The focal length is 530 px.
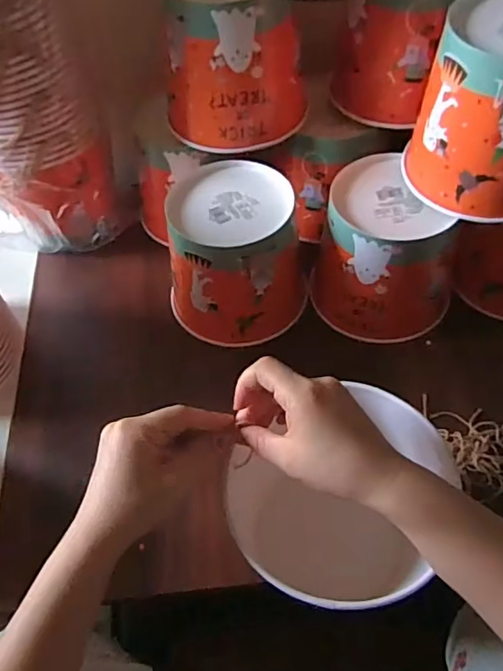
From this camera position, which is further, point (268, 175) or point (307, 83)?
point (307, 83)

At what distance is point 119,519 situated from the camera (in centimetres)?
32.0

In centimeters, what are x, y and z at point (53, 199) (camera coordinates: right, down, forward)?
(-23.5, -15.8, 65.2)

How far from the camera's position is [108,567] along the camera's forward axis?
33.5 cm

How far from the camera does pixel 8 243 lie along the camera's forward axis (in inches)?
29.24

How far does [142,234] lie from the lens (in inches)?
28.96

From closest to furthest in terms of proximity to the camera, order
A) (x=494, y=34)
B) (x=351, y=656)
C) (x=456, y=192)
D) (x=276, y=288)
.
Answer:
1. (x=494, y=34)
2. (x=456, y=192)
3. (x=276, y=288)
4. (x=351, y=656)

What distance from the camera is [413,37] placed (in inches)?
21.83

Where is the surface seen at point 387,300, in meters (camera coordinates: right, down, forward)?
(0.141, -0.034, 0.564)

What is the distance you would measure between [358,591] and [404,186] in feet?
1.33

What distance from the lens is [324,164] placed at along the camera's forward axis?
63.9 centimetres

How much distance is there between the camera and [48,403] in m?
0.61

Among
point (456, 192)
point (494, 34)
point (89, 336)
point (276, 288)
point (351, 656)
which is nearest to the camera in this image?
point (494, 34)

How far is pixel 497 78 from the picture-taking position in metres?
0.44

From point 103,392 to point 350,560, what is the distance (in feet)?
1.13

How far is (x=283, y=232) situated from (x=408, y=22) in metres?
0.23

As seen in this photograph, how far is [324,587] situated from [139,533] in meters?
0.24

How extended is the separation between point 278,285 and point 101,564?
35.0 cm

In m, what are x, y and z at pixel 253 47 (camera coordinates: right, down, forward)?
(0.001, -0.271, 0.542)

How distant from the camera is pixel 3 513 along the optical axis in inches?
20.24

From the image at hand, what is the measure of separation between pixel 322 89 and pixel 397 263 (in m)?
0.27

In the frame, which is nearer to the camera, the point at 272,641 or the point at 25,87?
the point at 25,87

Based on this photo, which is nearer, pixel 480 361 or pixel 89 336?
pixel 480 361
